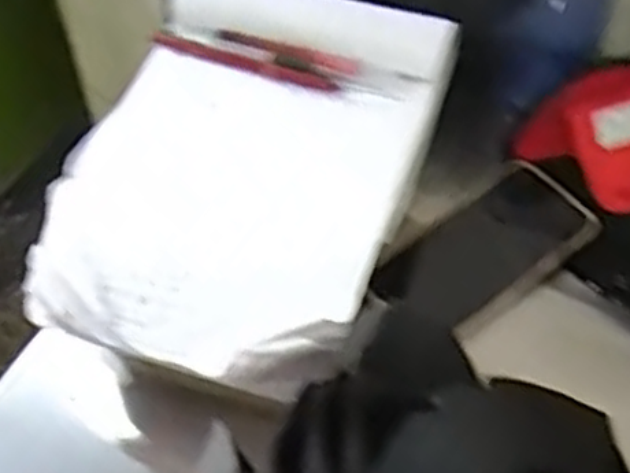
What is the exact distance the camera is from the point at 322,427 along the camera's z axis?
17.76 inches

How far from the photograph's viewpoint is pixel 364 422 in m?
0.423

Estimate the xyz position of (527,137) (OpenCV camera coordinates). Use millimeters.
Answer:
(156, -72, 730)

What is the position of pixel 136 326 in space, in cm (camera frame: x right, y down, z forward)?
(-10.4, 5.2, 55.7)

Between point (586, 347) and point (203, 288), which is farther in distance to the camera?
point (586, 347)

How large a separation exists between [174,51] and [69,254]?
0.172m

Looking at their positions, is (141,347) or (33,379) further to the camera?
(33,379)

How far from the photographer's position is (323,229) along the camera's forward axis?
57.7cm

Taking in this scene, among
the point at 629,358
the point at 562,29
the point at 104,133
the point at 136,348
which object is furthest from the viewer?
the point at 629,358

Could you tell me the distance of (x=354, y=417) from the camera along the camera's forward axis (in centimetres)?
43.4

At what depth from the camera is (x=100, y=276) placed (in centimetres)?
56.4

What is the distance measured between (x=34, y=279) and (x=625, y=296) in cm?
38.4

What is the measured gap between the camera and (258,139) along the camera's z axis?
0.619m

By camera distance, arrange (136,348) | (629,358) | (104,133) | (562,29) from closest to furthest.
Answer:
(136,348)
(104,133)
(562,29)
(629,358)

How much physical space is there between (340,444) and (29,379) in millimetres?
275

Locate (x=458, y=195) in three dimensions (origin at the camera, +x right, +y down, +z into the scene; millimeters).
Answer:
(103, -29, 708)

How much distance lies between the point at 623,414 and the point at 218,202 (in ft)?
1.120

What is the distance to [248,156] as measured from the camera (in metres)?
0.610

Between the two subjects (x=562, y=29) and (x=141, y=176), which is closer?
(x=141, y=176)

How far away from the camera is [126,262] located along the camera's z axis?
0.570 m

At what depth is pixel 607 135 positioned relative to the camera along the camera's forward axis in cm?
68.8

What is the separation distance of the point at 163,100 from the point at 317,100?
0.329 feet
